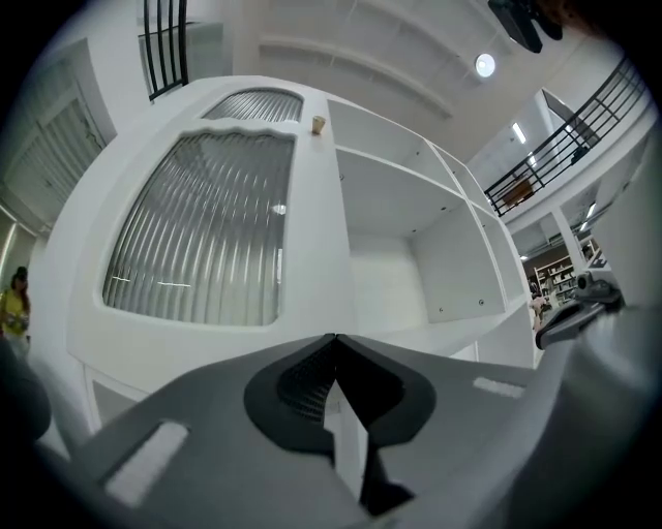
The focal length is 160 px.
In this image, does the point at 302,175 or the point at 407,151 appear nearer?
the point at 302,175

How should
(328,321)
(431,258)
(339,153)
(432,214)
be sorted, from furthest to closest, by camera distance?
(431,258), (432,214), (339,153), (328,321)

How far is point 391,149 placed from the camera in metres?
0.489

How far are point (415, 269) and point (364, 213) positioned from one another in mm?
271

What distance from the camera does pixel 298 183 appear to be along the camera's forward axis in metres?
0.149

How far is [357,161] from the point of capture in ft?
0.796

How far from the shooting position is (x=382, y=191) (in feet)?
1.032

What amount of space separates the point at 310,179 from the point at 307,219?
51 millimetres

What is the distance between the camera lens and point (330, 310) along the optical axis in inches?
4.75

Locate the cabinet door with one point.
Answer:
[201,238]

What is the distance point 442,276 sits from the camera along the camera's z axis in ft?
1.350

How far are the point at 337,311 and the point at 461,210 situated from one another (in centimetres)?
45.4

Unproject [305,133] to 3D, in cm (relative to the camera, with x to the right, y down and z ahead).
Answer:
(-4.0, -18.5, 18.5)

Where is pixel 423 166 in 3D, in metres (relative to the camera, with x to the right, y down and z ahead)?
(0.322, -0.343, 0.462)

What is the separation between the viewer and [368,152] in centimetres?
50.3

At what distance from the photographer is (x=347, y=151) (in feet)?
0.732

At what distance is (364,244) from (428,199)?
0.214 meters

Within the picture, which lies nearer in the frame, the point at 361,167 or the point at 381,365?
the point at 381,365
